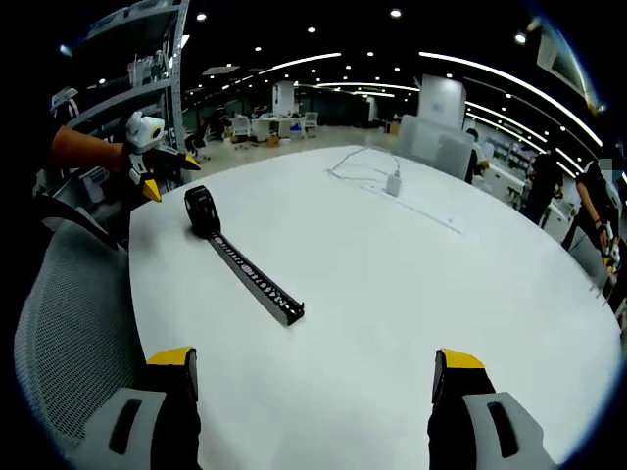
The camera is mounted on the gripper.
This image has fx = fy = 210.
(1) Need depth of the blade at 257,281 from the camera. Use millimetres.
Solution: Close to 254 mm.
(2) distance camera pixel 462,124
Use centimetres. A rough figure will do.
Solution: The camera is 339 cm from pixel 462,124.
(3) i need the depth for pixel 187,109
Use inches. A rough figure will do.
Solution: I'd estimate 142 in.
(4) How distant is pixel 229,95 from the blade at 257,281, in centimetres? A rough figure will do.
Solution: 590 cm or so.
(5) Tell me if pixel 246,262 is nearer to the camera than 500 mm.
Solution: Yes.
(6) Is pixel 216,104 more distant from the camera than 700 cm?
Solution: No.
